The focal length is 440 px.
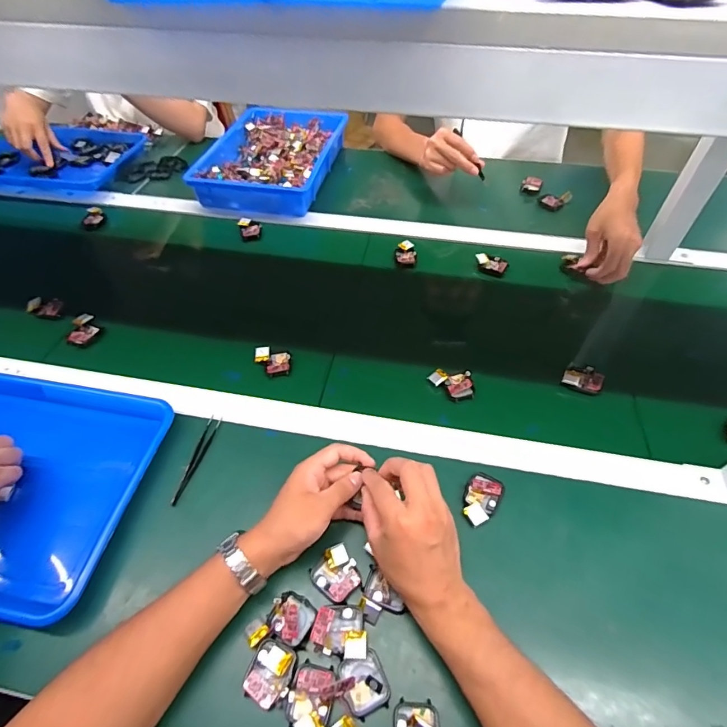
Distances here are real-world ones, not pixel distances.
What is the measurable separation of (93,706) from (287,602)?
0.528ft

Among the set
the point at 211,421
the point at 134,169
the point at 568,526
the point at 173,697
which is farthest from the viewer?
the point at 134,169

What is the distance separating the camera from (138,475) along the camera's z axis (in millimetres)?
479

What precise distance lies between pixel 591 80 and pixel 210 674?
1.702 ft

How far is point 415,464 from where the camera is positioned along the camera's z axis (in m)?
0.407

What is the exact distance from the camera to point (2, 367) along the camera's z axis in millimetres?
605

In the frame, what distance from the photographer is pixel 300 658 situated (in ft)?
1.291

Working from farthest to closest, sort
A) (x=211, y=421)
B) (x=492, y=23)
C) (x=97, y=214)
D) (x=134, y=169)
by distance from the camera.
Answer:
(x=134, y=169), (x=97, y=214), (x=211, y=421), (x=492, y=23)

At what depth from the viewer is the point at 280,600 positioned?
419mm

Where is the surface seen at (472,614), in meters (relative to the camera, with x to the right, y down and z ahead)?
(0.093, 0.213, 0.371)

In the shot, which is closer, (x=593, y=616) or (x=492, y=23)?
(x=492, y=23)

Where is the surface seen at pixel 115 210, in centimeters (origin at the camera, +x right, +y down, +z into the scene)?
(-48.2, -29.6, 84.8)

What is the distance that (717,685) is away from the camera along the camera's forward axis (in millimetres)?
385

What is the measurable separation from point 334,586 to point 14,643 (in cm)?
30.3

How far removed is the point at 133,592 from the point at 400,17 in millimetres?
521

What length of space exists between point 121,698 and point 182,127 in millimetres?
1031

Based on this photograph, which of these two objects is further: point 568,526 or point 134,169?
point 134,169

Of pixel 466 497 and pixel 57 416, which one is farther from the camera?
pixel 57 416

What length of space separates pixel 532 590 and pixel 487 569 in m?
0.045

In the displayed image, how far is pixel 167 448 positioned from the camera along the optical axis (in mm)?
507

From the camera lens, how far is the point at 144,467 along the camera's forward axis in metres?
0.486

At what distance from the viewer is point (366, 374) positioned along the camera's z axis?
1.972 feet

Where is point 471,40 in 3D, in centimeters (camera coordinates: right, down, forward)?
(6.0, -17.9, 24.2)
